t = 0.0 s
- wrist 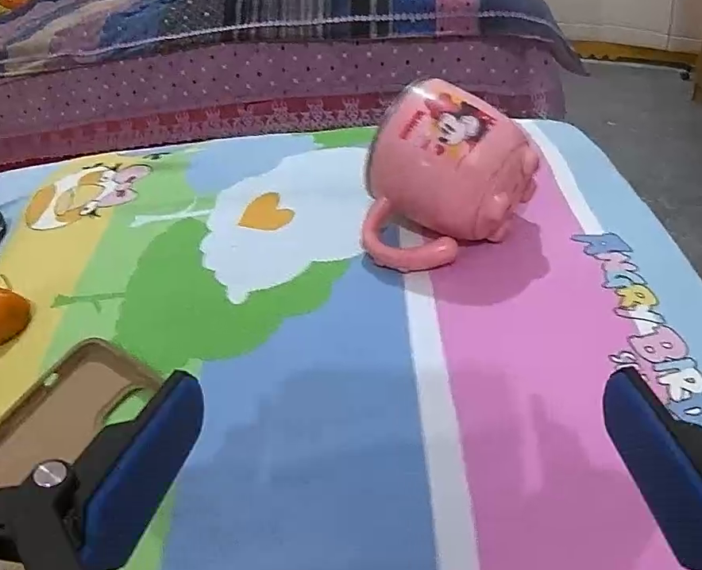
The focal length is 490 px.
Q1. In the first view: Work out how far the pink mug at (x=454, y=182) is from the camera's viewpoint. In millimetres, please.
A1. I'd say 224 mm.

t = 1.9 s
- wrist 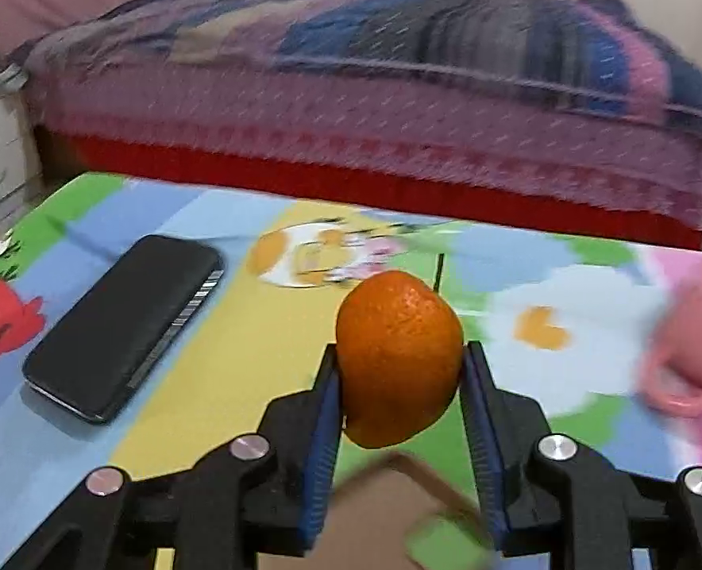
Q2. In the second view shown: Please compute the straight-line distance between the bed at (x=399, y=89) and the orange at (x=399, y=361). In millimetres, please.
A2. About 931 mm, straight-line.

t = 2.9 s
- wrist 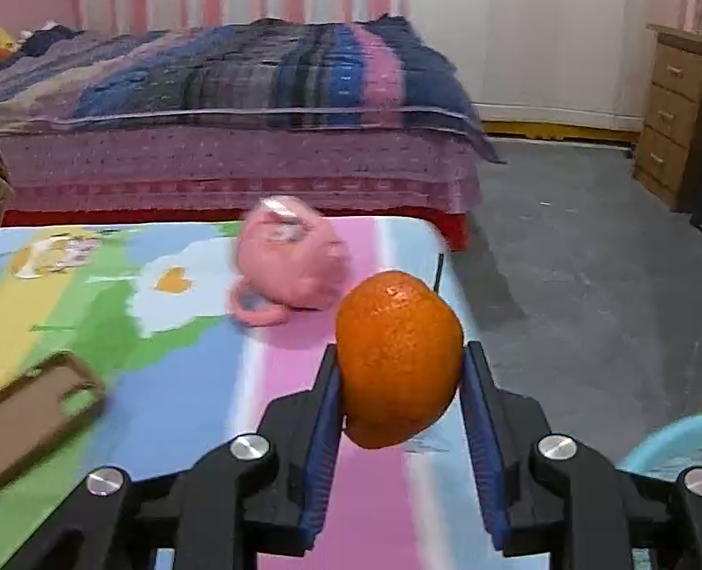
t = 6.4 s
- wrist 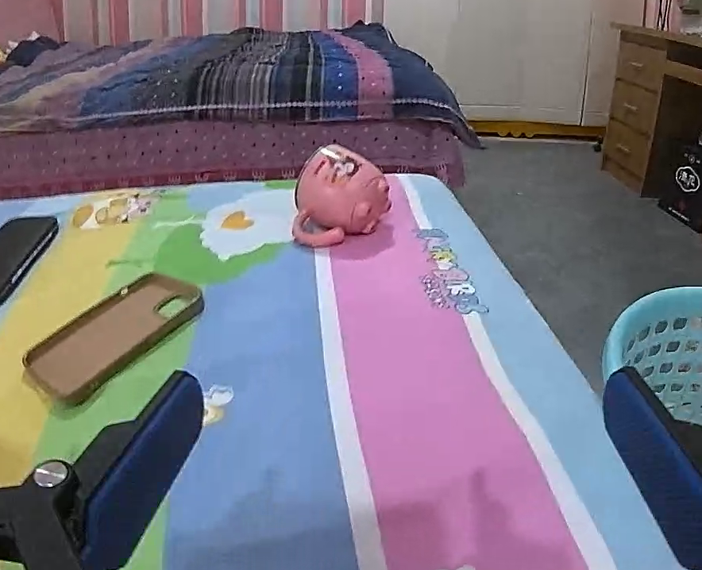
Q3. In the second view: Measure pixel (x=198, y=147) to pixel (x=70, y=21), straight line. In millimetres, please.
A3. I'd say 1077 mm.

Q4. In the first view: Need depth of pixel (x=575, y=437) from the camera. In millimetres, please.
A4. About 167 mm.

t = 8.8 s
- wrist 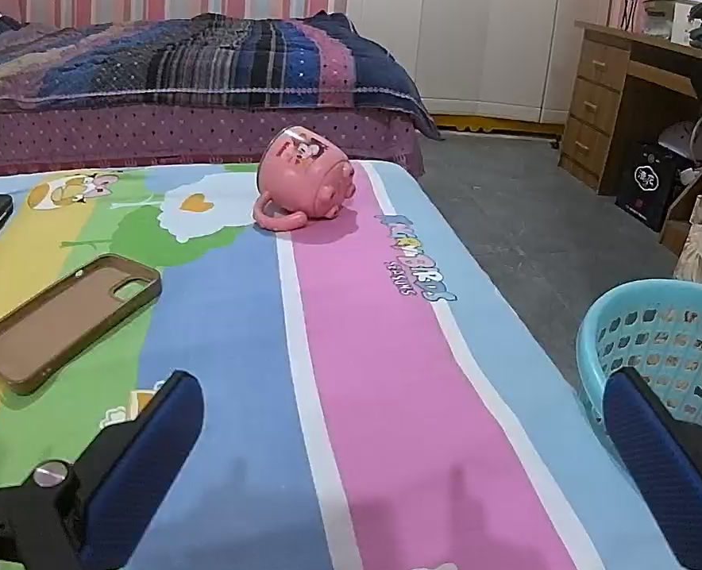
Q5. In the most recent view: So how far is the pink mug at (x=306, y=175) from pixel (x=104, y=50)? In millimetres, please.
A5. Around 1207 mm.

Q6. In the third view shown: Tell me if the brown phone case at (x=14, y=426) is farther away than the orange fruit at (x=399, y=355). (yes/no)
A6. yes

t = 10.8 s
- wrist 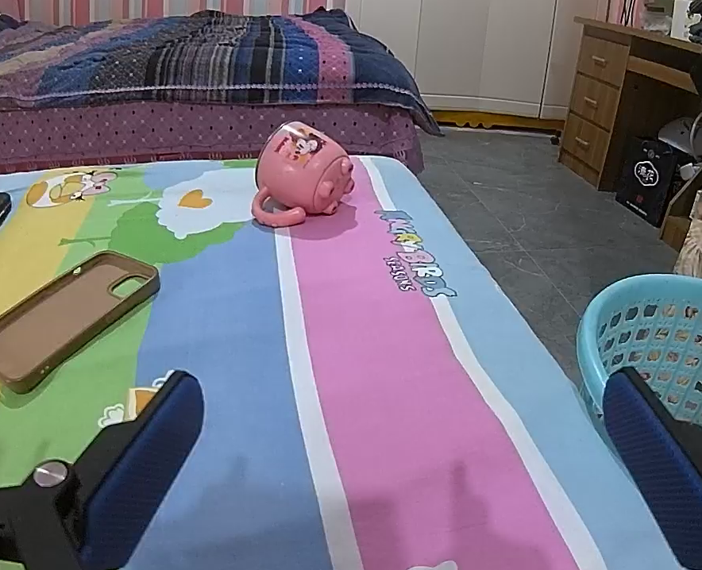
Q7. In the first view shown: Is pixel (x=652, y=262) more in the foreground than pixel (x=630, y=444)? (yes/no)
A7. no

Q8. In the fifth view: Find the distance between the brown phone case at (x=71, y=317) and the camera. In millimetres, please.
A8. Estimated at 309 mm.

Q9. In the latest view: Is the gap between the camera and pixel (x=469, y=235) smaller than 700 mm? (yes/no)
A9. no

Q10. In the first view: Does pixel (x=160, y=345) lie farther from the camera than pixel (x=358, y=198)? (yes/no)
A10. no

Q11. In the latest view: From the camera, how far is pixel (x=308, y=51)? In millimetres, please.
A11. Roughly 1135 mm.

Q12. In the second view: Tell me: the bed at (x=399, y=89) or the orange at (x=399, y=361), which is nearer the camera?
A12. It looks like the orange is nearer.

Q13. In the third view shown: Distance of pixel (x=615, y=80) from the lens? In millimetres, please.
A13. It's roughly 2199 mm from the lens.

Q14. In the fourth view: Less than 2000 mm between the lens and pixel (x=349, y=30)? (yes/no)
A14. no

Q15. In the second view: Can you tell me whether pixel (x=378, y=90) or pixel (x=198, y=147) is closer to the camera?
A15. That's pixel (x=378, y=90).

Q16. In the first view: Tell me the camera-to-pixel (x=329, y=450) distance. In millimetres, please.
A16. Approximately 179 mm.

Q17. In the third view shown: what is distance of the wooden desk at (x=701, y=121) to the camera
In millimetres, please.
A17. I'd say 1441 mm.

